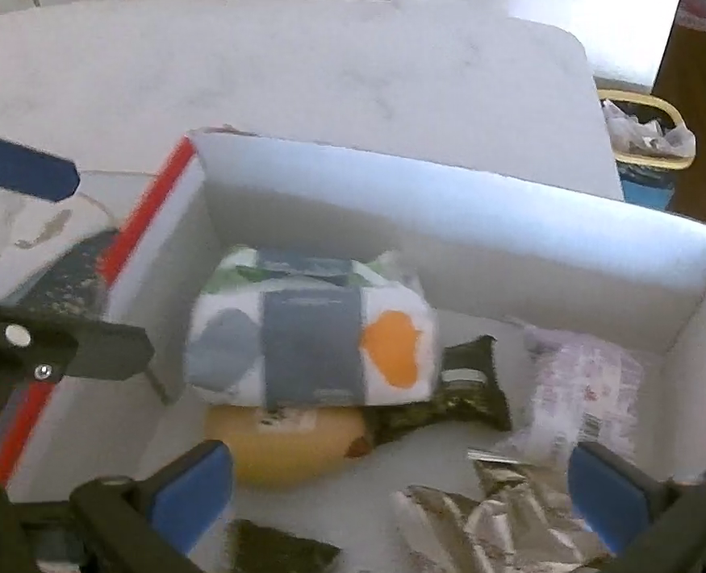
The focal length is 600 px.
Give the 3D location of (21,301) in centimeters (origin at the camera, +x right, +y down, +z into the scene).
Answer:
(-23.5, 0.9, 38.0)

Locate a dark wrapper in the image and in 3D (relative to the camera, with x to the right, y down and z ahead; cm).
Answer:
(457, 394), at (5.1, 5.3, 28.7)

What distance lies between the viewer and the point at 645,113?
119.6 centimetres

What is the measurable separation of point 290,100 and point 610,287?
0.309 metres

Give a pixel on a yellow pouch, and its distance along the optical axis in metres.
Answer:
[286,444], 0.261 metres

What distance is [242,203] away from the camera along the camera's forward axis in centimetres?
32.4

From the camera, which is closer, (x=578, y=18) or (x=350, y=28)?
(x=350, y=28)

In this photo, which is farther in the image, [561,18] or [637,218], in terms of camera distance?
[561,18]

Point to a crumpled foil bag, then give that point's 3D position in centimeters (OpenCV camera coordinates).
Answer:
[489, 531], at (5.7, 10.5, 23.7)

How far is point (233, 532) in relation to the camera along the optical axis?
0.865 ft

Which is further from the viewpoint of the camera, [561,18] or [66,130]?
[561,18]

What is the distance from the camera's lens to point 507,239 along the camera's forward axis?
0.288 m

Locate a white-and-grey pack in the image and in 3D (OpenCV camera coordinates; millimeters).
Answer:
[311, 334], at (-18, 20, 258)

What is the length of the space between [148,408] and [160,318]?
1.91 inches

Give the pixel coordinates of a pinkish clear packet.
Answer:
(578, 394)

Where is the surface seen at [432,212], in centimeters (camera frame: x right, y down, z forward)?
(3.8, -3.6, 29.1)

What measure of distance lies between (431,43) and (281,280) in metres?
0.351

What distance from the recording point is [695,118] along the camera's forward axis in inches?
64.33

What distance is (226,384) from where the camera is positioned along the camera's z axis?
0.254m

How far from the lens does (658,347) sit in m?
0.310

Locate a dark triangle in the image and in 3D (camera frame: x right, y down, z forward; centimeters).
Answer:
(274, 565), at (-3.7, 12.4, 24.8)

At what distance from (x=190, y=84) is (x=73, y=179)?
320 millimetres

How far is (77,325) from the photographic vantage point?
152 mm
